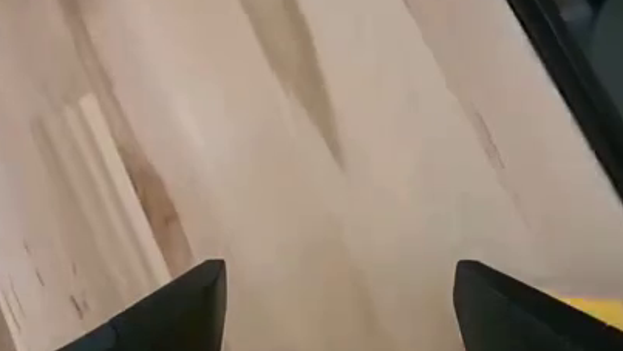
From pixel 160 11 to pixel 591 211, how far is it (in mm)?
258

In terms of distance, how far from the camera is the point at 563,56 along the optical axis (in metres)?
0.279

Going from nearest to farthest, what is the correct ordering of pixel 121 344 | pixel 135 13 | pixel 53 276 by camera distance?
1. pixel 121 344
2. pixel 53 276
3. pixel 135 13

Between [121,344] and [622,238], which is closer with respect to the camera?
[121,344]

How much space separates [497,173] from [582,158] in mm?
46

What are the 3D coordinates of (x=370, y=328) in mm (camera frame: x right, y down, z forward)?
(30, 78, 251)

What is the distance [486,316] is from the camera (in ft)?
0.301

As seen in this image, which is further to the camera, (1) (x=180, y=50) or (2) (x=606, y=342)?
(1) (x=180, y=50)

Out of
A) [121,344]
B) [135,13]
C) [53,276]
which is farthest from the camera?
[135,13]

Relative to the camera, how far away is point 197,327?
81 mm

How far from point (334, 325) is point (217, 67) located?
0.500ft

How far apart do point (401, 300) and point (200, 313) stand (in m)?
0.187

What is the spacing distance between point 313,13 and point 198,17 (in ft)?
0.211

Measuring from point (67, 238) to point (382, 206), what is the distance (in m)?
0.167

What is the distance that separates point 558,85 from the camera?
276 mm

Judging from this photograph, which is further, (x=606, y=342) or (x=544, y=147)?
(x=544, y=147)

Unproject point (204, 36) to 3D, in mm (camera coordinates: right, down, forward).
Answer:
(-60, -77, 282)

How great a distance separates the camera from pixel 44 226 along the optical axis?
261 mm

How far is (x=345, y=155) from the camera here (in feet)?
0.880

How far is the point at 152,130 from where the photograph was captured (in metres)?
0.271

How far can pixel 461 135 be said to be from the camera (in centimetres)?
27.0

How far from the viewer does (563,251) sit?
0.258 meters

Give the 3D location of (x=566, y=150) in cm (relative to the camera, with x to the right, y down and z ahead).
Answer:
(13.6, -1.3, 26.9)
